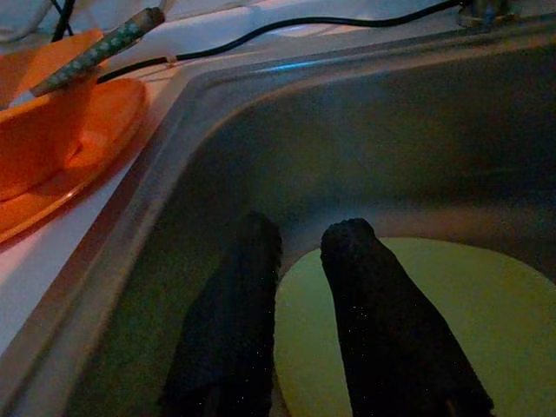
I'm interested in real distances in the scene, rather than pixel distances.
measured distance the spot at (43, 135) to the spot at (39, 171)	3 centimetres
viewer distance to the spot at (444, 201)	32 centimetres
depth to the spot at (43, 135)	20 centimetres
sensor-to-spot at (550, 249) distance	29 centimetres
